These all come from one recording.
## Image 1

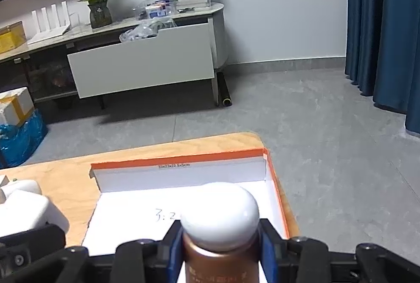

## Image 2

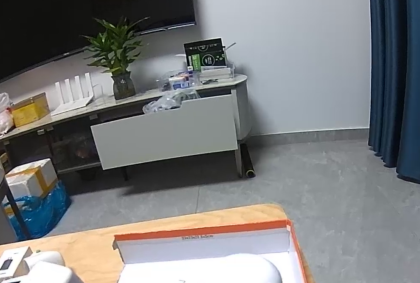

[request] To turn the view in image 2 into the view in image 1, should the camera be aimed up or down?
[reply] down
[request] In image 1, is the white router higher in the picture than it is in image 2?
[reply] yes
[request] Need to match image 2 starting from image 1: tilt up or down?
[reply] up
